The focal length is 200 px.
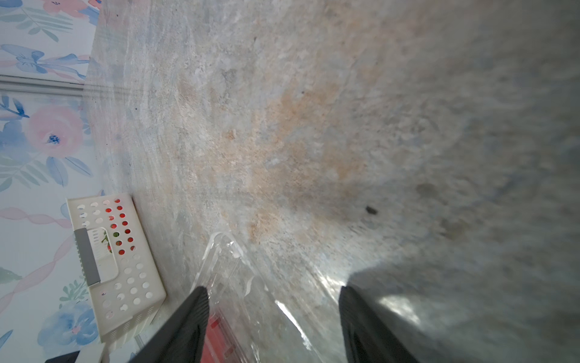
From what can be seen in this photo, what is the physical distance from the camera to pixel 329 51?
0.09 meters

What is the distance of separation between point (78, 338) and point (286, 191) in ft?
3.07

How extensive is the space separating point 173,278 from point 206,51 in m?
0.27

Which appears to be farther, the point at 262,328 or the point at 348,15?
the point at 262,328

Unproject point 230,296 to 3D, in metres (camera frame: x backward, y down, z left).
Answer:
(-0.179, 0.094, 0.041)

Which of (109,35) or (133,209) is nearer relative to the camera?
(109,35)

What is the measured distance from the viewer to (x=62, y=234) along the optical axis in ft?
2.02

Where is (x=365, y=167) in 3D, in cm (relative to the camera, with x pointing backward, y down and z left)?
(-8.3, -0.5, -3.6)

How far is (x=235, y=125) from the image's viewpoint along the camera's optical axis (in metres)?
0.14

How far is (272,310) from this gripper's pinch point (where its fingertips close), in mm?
56

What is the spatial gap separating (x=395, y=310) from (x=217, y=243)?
0.455 feet

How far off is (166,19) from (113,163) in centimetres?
38.7

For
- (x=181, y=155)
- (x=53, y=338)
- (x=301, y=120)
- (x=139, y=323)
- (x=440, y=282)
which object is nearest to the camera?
(x=440, y=282)

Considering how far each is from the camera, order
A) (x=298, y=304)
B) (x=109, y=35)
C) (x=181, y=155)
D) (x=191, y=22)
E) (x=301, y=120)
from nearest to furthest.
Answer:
1. (x=301, y=120)
2. (x=298, y=304)
3. (x=191, y=22)
4. (x=181, y=155)
5. (x=109, y=35)

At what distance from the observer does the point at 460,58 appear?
59 mm

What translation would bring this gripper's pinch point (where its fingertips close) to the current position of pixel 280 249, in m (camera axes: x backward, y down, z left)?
(-0.030, -0.011, -0.001)

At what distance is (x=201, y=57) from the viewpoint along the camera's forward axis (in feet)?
0.49

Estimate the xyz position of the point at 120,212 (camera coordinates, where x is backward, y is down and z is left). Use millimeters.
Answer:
(-348, 50, 267)

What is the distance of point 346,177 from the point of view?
89 mm

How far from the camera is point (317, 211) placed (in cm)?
10.2

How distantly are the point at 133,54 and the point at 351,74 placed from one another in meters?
0.28

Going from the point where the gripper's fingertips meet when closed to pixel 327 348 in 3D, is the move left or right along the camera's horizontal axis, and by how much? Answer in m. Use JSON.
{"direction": "right", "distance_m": 0.027}

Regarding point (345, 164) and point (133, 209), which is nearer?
point (345, 164)

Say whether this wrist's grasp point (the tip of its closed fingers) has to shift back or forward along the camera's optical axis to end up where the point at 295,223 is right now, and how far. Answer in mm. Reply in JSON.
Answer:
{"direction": "forward", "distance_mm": 18}

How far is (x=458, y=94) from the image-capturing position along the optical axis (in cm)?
6.1

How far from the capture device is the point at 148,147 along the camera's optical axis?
0.859 ft

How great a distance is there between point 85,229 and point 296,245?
0.35 meters
